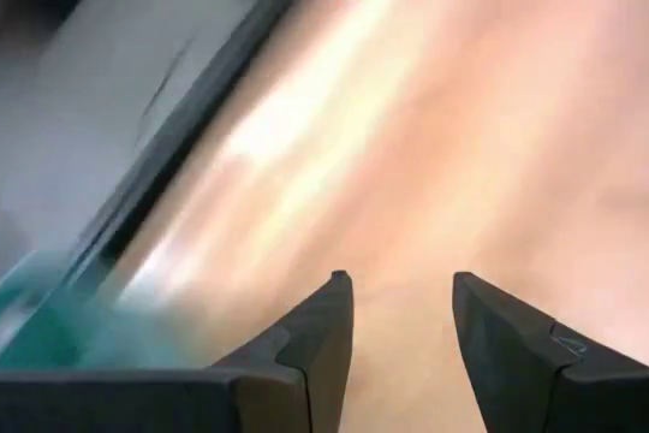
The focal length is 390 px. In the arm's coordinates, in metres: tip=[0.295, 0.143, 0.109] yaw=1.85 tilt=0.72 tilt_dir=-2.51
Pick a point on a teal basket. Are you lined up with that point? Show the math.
Teal basket: pixel (30, 339)
Going straight down, the gripper lands at: (449, 318)
Gap right in the picture ≈ -0.257 m
Gap up in the picture ≈ -0.012 m
Picture right, in the arm's axes = (cos(yaw), sin(yaw)) = (cos(1.85), sin(1.85)) = (-0.276, 0.961)
Picture up, in the arm's axes = (-sin(yaw), cos(yaw)) = (-0.961, -0.276)
Move = gap right × picture right + gap up × picture up = -0.257 × (-0.276, 0.961) + (-0.012) × (-0.961, -0.276) = (0.082, -0.244) m
New position = tip + move = (0.295, 0.143) + (0.082, -0.244) = (0.377, -0.101) m
Distance to move = √(0.082² + (-0.244)²) = 0.257 m
Lined up (within 0.02 m)? 0.257 ≥ 0.02, so no
